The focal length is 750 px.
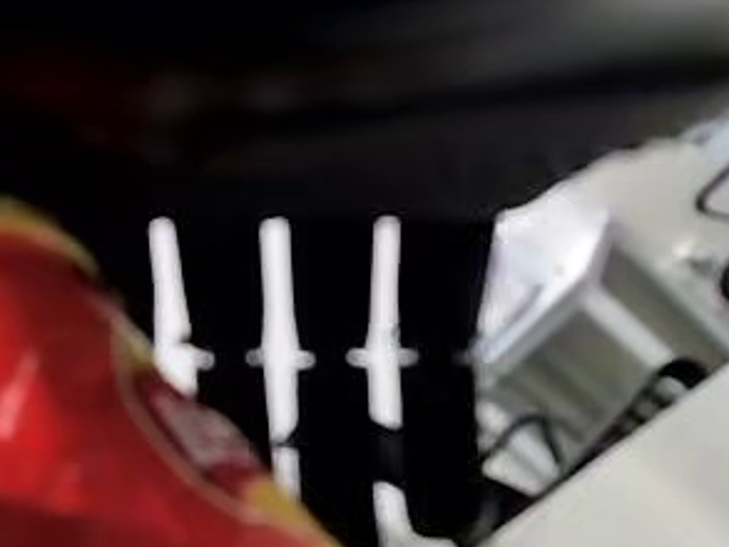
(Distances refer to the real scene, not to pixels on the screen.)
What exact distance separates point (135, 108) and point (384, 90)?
1.9 centimetres

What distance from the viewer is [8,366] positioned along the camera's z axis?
100 mm

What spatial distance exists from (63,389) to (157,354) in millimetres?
16

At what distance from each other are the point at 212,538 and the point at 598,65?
0.072 meters

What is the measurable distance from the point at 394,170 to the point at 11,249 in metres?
0.069

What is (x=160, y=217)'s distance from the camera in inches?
3.33

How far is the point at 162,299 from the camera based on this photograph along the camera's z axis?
12.7 centimetres

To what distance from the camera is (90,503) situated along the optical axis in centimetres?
9.4

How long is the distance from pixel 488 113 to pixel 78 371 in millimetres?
70

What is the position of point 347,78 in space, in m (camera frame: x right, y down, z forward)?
(-0.001, -0.014, 0.057)

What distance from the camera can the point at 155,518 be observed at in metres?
0.094

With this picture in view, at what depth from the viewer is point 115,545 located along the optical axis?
0.300 feet

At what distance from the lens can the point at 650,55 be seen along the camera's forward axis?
0.192 ft

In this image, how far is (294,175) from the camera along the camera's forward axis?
71 mm

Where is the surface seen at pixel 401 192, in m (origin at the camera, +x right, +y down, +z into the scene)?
(0.004, -0.008, 0.077)

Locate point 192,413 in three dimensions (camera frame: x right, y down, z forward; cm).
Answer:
(-2.5, 2.0, 10.3)

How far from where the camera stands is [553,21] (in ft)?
0.183
